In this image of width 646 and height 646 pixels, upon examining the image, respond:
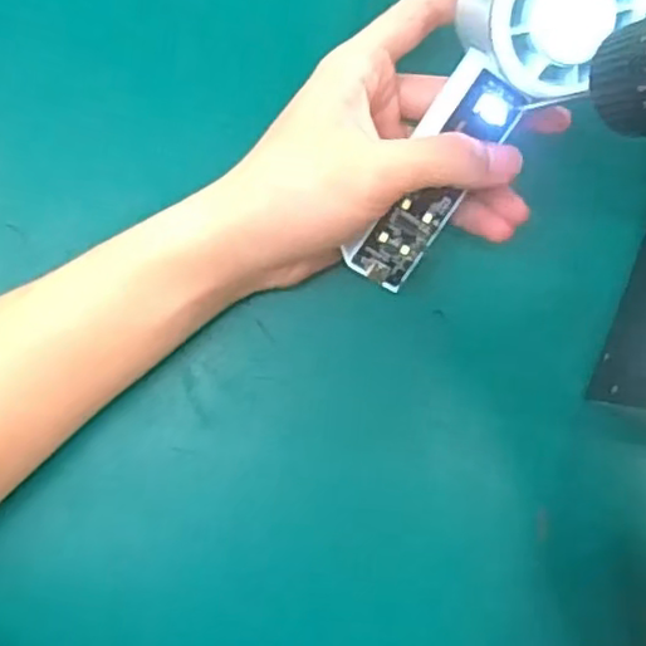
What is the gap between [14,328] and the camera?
297 millimetres

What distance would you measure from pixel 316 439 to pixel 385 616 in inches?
3.36

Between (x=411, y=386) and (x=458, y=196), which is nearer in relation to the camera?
(x=458, y=196)

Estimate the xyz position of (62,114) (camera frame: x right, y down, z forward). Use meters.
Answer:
(-0.118, -0.095, 0.362)

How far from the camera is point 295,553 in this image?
0.359 meters

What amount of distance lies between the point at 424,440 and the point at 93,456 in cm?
14.8

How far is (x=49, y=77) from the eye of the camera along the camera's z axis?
0.363 metres

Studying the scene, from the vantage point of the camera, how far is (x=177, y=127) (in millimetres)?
362

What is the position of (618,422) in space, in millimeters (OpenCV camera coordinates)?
(136, 46, 357)

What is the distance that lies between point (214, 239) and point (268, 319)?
7.2 centimetres

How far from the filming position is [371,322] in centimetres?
36.7

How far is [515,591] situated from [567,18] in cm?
24.9

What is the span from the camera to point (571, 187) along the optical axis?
0.363 metres

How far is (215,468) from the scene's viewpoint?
1.170 ft

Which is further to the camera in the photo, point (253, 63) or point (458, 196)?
point (253, 63)

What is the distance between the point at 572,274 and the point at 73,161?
236 mm

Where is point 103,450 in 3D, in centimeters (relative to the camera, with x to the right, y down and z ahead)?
(-9.4, 5.5, 34.9)

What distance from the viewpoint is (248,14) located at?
0.371 m

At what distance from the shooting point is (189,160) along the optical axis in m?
0.362

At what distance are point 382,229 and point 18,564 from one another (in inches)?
7.98
